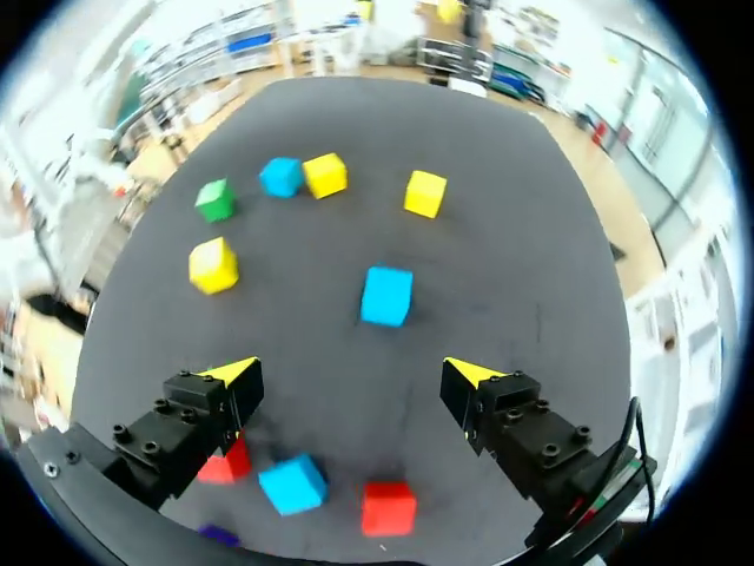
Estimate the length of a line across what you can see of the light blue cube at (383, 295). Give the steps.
Actual span ≈ 3.1 cm
Opposite edges: (363, 293), (410, 299)
Span in the image = √((410 − 363)² + (299 − 293)²) = 47 px
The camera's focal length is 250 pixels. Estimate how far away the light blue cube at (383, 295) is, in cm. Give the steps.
Depth = focal length × actual span ÷ span in the image = 250 × 3.1 ÷ 47 = 16.5 cm
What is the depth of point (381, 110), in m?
0.350
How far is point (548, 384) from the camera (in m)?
0.154
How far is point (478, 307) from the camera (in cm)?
19.0
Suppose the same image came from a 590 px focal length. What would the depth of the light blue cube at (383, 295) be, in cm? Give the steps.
Depth = focal length × actual span ÷ span in the image = 590 × 3.1 ÷ 47 = 38.9 cm
